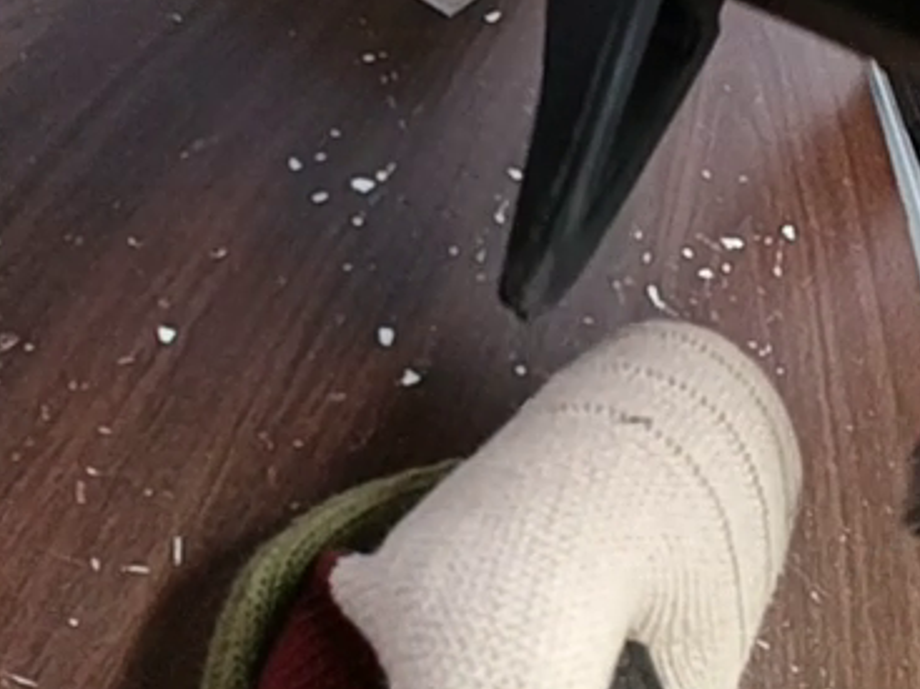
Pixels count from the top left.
How far does the arm still need to advance before the fingertips are even with the long tan striped knit sock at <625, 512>?
7 mm
Right or left: which way to slide the gripper toward the long tan striped knit sock?
A. left
B. right
B.
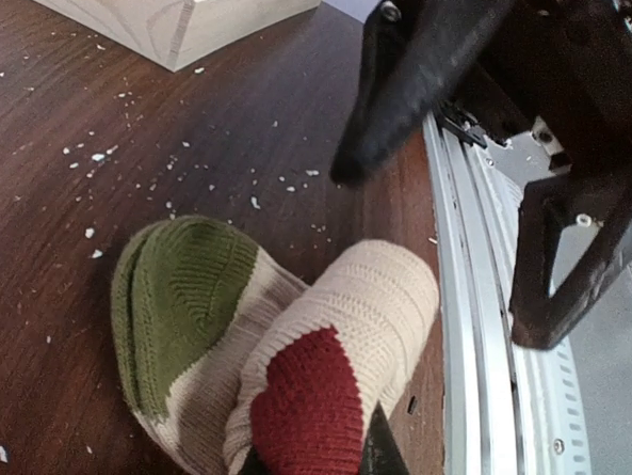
How far does the arm still need to advance before the fingertips are even with the sock at <198, 293>?
25 mm
Right or left: which way to slide the gripper toward the sock at <198, 293>?
A. left
B. right
A.
